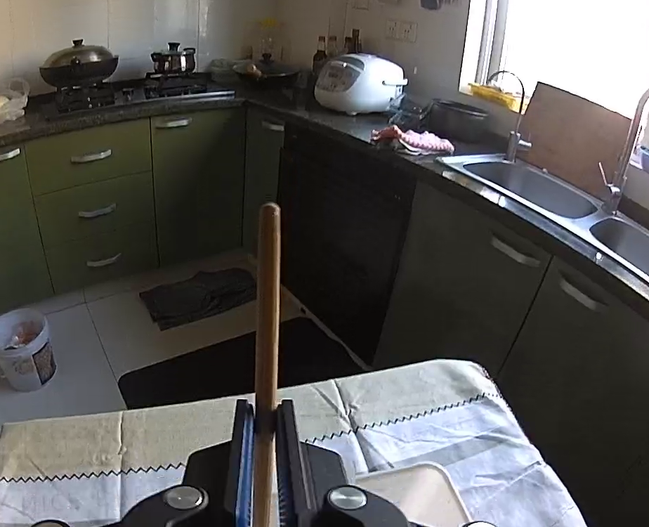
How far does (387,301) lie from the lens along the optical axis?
4.216ft

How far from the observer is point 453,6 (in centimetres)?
139.2

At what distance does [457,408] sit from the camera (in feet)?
1.59

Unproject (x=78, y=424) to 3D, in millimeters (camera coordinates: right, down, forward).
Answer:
(-260, 169, 383)

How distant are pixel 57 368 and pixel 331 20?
1.88 m

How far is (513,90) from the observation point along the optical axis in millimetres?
1393

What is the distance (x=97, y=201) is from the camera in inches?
57.15

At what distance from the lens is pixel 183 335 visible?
156.8 cm

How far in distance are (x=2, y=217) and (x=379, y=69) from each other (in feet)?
4.74

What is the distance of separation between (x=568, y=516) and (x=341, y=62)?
1.47 m

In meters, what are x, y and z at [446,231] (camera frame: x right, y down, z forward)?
(0.300, -0.082, 1.036)

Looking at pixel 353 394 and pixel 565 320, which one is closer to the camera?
pixel 353 394

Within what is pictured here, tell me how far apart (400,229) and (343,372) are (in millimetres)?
566

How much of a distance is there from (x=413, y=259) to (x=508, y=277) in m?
0.30

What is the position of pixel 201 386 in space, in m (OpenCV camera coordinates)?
(-0.408, 0.408, 1.362)

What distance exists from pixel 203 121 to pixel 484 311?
47.71 inches

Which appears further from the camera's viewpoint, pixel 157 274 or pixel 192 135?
pixel 157 274

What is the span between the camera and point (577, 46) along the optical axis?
1172mm

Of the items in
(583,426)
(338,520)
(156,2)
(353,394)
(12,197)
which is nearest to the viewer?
(338,520)

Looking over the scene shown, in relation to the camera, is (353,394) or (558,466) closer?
(353,394)

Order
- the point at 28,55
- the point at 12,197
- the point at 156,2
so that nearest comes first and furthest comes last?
the point at 12,197
the point at 28,55
the point at 156,2

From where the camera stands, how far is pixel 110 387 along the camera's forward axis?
1285mm

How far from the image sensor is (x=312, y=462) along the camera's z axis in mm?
90
